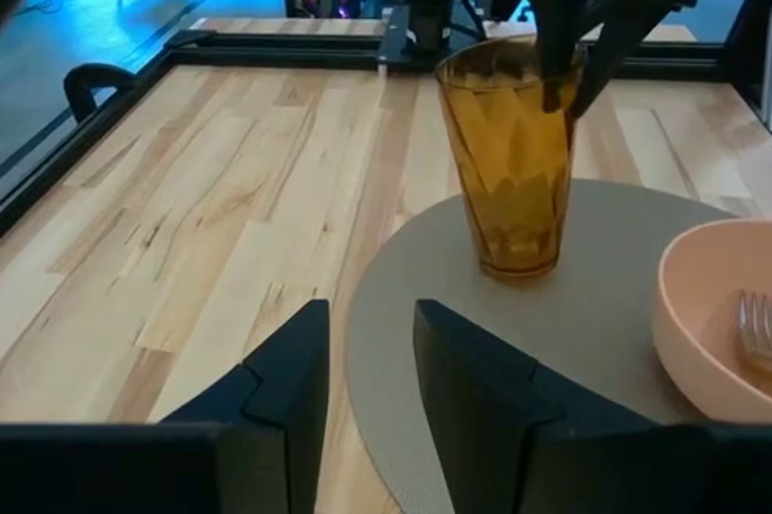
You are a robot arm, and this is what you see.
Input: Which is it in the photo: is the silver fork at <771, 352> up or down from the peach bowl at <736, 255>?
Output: Down
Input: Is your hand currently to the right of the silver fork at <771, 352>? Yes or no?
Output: No
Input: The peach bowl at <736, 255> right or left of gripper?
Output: Right
